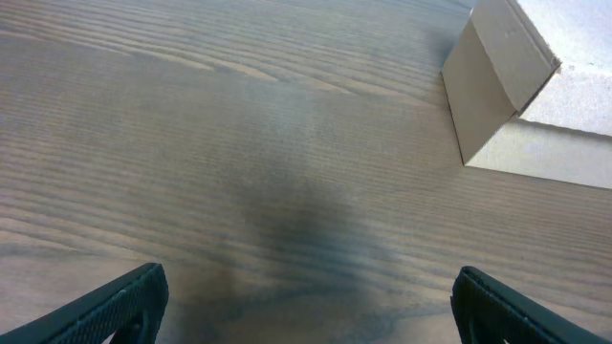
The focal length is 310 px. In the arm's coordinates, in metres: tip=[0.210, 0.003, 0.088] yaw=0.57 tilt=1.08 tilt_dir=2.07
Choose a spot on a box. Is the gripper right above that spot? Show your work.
Box: at (528, 68)
Going straight down, the gripper lands at: (282, 331)
Gap right in the picture: about 0.144 m
Gap up in the picture: about 0.145 m
Picture right, in the arm's axes = (cos(yaw), sin(yaw)) = (cos(0.57), sin(0.57)) = (0.842, 0.540)
Picture up, in the arm's axes = (-sin(yaw), cos(yaw)) = (-0.540, 0.842)
Move = gap right * picture right + gap up * picture up = 0.144 * (0.842, 0.540) + 0.145 * (-0.540, 0.842) = (0.043, 0.200) m
New position = tip + move = (0.210, 0.003) + (0.043, 0.200) = (0.253, 0.203) m
Length of the move = sqrt(0.043^2 + 0.200^2) = 0.205 m
Lined up (within 0.02 m)? 0.205 >= 0.02, so no
